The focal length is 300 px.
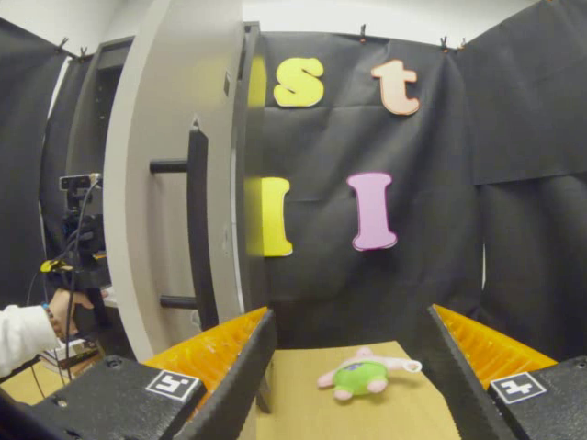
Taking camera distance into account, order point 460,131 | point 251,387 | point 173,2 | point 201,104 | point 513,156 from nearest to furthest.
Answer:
point 251,387 → point 173,2 → point 201,104 → point 513,156 → point 460,131

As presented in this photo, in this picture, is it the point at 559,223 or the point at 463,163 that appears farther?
the point at 463,163

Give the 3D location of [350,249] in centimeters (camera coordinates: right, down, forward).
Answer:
(19.5, 11.7, 99.7)

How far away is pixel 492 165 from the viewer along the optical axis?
871 mm

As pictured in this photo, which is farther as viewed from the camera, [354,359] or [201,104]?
[354,359]

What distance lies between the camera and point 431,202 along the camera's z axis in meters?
0.984

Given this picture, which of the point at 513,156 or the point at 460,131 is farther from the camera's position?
the point at 460,131

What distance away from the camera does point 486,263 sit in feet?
3.143

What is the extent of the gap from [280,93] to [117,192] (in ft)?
3.171

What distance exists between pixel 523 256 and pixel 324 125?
2.925 ft

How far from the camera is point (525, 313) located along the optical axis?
760 millimetres

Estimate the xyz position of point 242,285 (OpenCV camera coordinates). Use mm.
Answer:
(-89, 126, 489)

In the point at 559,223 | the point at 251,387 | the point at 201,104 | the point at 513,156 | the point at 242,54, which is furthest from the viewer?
the point at 513,156

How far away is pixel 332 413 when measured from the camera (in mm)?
564

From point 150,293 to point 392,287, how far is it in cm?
98.9

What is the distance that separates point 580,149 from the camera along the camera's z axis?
50.9cm

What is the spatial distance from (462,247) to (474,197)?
0.748 ft

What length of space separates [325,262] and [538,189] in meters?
0.777

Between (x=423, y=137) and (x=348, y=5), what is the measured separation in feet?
2.618

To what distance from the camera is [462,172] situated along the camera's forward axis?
973 mm

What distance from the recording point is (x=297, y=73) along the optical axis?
0.963 meters

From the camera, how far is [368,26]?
97.9 cm

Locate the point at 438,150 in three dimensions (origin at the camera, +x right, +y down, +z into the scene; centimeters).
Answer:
(54.3, -29.8, 97.8)
